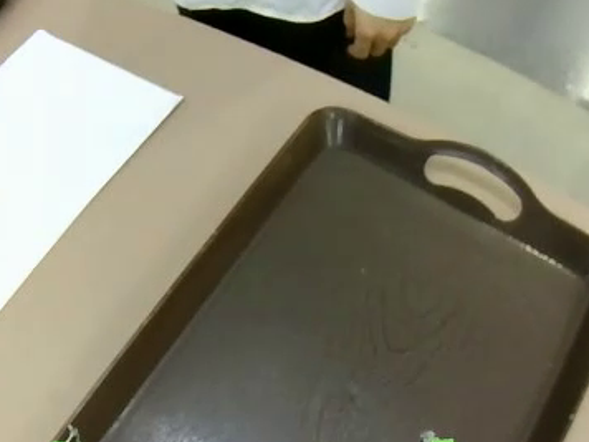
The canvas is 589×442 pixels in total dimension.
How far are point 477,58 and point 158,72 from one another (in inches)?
58.94

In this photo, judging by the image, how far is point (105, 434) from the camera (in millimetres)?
383

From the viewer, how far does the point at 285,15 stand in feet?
2.443

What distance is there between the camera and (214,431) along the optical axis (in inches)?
15.20

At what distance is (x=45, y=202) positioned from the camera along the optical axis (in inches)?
19.17

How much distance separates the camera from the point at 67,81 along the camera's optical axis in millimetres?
557

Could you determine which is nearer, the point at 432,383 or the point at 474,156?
the point at 432,383

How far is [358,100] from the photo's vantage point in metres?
0.532

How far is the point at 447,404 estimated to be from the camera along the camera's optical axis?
0.392 meters

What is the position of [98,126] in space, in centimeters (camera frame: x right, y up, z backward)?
(-17.8, 8.9, -52.5)

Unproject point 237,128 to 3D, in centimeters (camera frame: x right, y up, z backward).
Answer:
(-4.9, 8.2, -52.0)

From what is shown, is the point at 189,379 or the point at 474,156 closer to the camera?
the point at 189,379

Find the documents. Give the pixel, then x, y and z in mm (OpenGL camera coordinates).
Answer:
[15, 181], at (-251, 39, -500)

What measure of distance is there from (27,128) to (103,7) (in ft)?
0.577

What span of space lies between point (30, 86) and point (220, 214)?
25.9 centimetres

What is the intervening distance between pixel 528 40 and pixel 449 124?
521 millimetres

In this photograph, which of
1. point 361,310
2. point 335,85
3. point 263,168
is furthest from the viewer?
point 335,85

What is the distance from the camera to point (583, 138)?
167.4 centimetres
